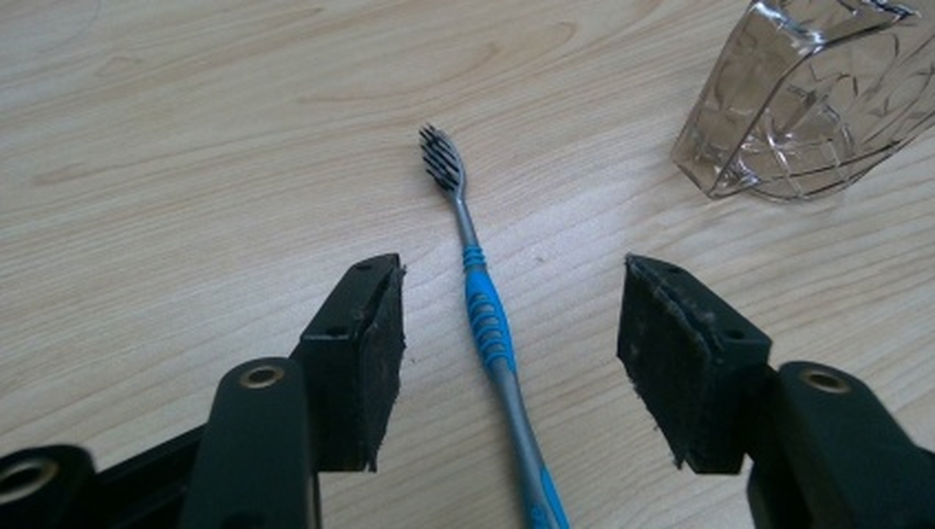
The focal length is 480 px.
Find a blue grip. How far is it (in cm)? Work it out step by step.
Location: (486, 307)
Edge pixels: (467, 315), (501, 306)
Size in pixels = sqrt((501 - 467)^2 + (315 - 306)^2) = 35 px
Actual size ≈ 1.2 cm
Depth = focal length * actual size / size in pixels = 480 * 1.2 / 35 = 16.5 cm
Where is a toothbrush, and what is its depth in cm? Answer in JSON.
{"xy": [439, 153], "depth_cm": 19.1}
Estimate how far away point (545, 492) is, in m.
0.149
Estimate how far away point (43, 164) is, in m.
0.208
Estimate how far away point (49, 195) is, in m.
0.202
